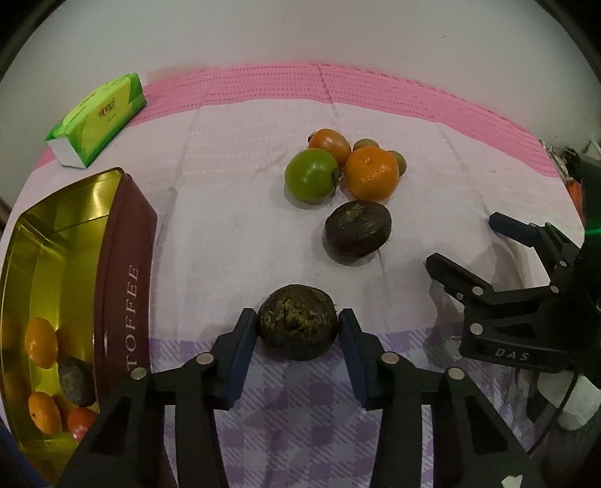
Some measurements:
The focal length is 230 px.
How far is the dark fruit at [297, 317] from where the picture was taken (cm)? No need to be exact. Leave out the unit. 10
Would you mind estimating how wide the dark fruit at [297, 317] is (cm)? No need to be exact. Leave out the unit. 4
